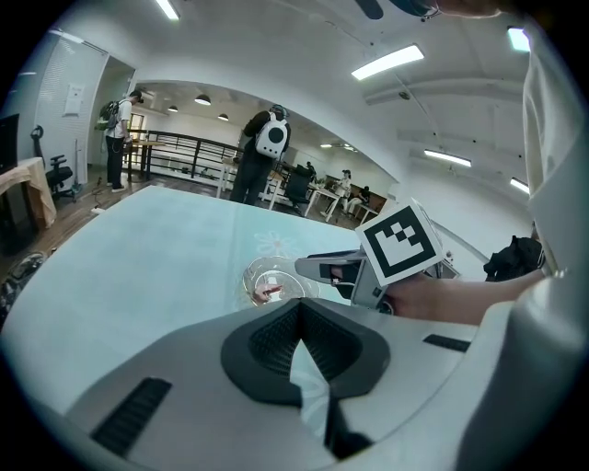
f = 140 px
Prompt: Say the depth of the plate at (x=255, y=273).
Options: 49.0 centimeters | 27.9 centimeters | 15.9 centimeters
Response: 27.9 centimeters

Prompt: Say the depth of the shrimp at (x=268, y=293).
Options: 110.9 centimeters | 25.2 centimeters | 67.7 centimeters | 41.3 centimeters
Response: 25.2 centimeters

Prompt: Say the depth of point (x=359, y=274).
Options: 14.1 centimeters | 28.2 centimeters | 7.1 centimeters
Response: 14.1 centimeters

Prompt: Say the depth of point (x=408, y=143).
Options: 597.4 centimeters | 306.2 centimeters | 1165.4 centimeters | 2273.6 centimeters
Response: 306.2 centimeters

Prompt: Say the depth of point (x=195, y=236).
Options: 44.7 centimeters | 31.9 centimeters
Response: 31.9 centimeters

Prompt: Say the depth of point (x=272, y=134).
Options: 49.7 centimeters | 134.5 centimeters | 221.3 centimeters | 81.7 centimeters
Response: 134.5 centimeters

